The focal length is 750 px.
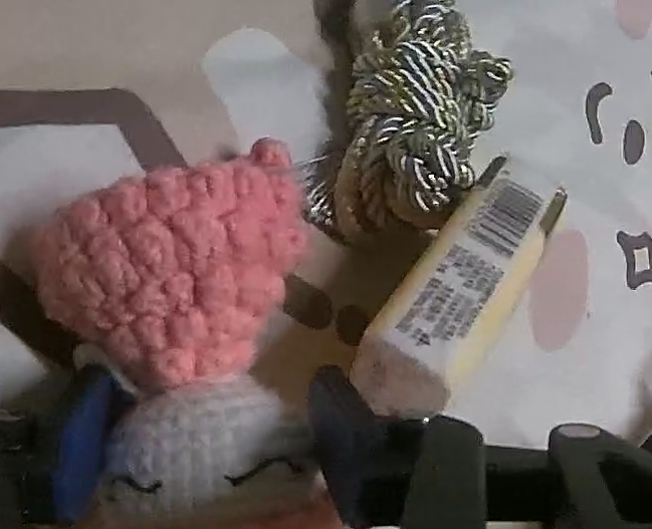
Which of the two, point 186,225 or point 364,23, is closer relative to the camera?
point 186,225

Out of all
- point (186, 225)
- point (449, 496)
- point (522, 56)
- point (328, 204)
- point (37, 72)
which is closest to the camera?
point (449, 496)

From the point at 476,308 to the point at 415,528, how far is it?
0.332ft

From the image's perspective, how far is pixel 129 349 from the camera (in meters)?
0.136

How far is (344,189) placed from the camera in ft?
0.702

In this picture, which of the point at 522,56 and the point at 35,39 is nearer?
the point at 35,39

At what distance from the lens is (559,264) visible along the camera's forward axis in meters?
0.266

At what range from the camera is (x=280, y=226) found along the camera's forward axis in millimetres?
146

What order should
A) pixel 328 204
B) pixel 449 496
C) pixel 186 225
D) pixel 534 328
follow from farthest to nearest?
pixel 534 328, pixel 328 204, pixel 186 225, pixel 449 496

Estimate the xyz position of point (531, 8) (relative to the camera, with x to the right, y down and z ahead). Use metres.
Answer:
(0.088, -0.104, 0.292)

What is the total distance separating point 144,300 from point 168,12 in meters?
0.103

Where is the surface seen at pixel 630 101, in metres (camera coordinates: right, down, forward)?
(0.140, -0.070, 0.315)

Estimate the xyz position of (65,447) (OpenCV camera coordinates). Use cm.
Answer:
(-3.7, 2.7, 10.3)

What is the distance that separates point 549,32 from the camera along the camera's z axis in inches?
11.57

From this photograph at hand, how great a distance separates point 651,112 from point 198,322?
10.61 inches

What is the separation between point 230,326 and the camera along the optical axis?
139 millimetres

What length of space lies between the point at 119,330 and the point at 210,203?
2.9 centimetres

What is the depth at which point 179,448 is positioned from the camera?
4.89 inches

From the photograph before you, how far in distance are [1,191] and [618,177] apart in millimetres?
241

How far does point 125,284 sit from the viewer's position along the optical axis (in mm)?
134

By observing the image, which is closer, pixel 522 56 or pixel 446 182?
pixel 446 182

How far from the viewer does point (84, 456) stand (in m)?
0.112

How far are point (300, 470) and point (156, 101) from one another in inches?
4.35
